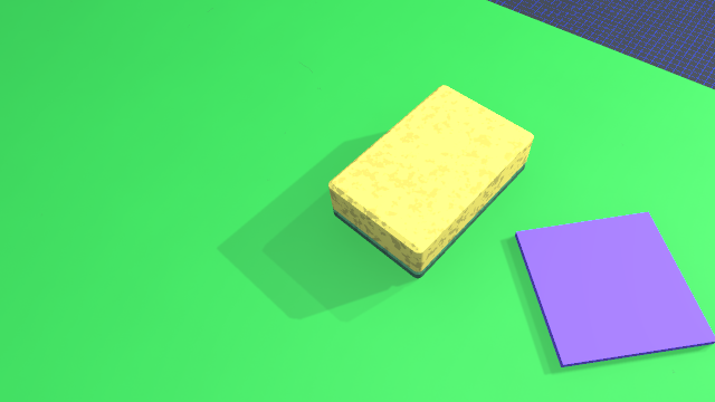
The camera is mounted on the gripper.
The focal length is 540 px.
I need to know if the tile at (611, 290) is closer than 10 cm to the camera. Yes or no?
no
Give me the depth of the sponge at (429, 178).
27.0 cm
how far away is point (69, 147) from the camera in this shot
33.9 cm
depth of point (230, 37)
39.0 cm
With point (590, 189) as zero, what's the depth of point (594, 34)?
132.9 cm
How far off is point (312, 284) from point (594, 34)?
163.5 cm
